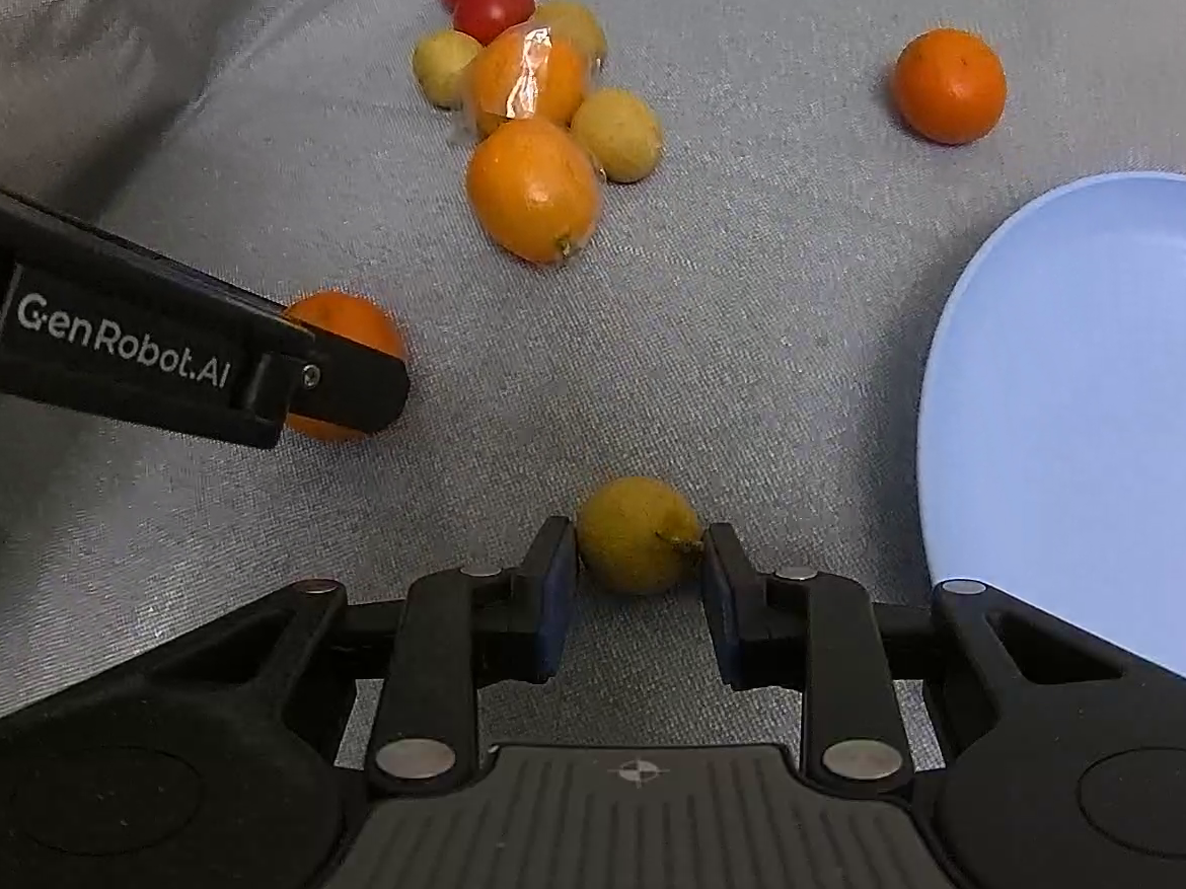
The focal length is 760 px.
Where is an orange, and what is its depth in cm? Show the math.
Pixel: (532, 182)
Opposite edges: (486, 232), (583, 150)
Size in the image = √((583 - 486)² + (232 - 150)²) = 127 px
Real size ≈ 3.5 cm
Distance = focal length · real size / size in the image = 760 · 3.5 / 127 = 20.9 cm
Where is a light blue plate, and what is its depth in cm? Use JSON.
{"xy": [1185, 439], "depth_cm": 17.4}
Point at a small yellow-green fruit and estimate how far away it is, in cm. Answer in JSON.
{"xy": [442, 59], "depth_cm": 24.0}
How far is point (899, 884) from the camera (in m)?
0.043
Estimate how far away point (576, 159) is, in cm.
20.7
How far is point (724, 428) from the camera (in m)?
0.192
